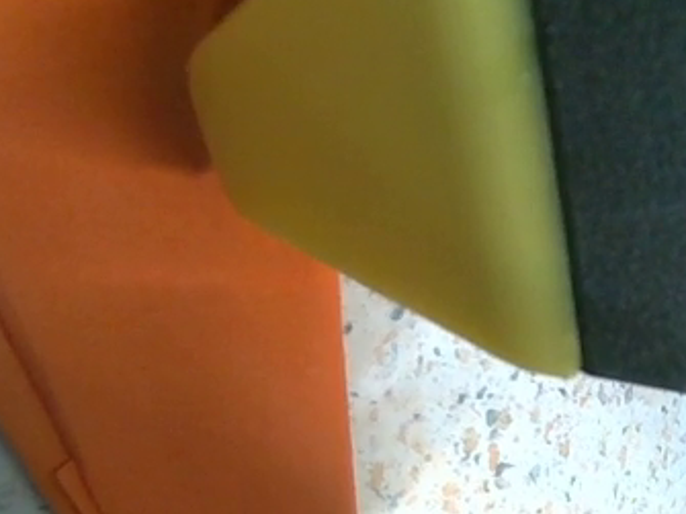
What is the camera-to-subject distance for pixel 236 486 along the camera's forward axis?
89mm

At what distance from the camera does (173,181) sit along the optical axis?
0.273 feet

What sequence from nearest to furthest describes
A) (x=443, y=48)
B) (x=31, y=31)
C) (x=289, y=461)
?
(x=443, y=48), (x=31, y=31), (x=289, y=461)

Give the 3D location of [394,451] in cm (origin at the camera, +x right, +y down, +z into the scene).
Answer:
(0.7, 2.7, 10.7)

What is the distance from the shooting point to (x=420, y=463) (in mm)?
111

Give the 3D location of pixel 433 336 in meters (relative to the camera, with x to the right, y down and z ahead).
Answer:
(0.013, 0.011, 0.111)

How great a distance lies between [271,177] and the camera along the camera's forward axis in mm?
70

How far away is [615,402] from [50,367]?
0.360ft

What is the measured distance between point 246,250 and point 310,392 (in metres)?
0.02

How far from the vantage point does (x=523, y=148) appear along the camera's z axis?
0.159 ft

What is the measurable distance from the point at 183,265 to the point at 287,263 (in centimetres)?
1.3

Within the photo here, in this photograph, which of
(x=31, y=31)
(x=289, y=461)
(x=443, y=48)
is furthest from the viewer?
(x=289, y=461)

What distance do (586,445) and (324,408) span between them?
0.07 metres

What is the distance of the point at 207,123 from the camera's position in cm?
7.5

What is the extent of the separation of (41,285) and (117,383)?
12 mm

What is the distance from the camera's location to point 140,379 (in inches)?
3.20

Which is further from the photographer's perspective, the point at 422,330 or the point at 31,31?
the point at 422,330

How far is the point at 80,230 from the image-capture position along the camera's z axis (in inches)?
3.03

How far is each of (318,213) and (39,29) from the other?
0.098 ft

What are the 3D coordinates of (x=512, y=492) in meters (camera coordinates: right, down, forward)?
(0.028, 0.039, 0.126)

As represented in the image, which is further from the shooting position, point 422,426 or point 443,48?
point 422,426

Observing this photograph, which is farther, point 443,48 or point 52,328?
point 52,328

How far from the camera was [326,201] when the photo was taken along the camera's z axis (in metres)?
0.07
